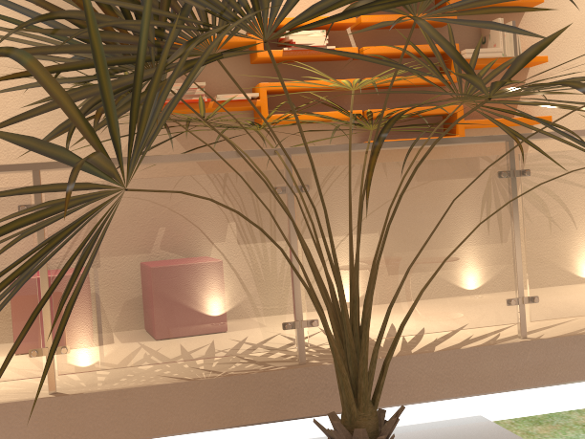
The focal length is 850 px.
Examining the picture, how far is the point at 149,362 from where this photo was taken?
3355mm

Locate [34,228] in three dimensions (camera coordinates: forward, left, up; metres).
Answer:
(1.64, 0.50, -0.02)

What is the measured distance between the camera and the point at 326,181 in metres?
3.51

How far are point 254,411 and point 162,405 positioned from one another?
0.37 meters

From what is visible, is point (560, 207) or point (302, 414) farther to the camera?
point (560, 207)

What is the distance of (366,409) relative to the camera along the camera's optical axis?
2.83m

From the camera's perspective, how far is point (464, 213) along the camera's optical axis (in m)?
3.65

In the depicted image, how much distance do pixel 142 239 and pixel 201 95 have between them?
1.44 meters

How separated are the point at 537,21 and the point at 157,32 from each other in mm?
3565

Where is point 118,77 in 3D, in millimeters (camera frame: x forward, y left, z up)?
(2510, 520, 422)

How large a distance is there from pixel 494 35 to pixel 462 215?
1.80 metres

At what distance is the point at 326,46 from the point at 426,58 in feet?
4.38

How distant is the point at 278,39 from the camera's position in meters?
4.79

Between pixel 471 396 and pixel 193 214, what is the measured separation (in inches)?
56.5

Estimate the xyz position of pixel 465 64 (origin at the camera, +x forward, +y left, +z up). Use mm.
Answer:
(1728, -354, 316)

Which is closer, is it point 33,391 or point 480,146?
point 33,391

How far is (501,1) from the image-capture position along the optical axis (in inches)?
102

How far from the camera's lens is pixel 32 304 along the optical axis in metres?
3.25

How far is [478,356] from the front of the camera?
3.64 m

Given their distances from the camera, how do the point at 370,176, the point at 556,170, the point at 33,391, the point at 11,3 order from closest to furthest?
1. the point at 370,176
2. the point at 11,3
3. the point at 33,391
4. the point at 556,170

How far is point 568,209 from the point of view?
3760 mm

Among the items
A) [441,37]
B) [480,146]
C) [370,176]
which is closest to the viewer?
[370,176]
